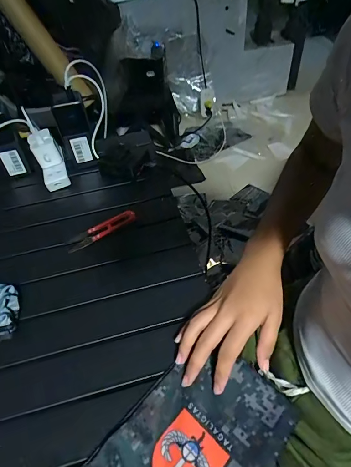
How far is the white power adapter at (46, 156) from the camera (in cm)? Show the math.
Edges: (36, 129), (61, 189)
True size ≈ 12.1 cm
Size in the image = √((61 − 36)² + (189 − 129)²) = 65 px
Focal length ≈ 320 px
Distance from the camera = focal length × true size ÷ size in the image = 320 × 12.1 ÷ 65 = 59.6 cm
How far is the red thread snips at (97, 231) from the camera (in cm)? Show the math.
Edges: (68, 249), (134, 212)
True size ≈ 12.1 cm
Size in the image = √((134 − 68)² + (249 − 212)²) = 76 px
Distance from the camera = focal length × true size ÷ size in the image = 320 × 12.1 ÷ 76 = 50.9 cm
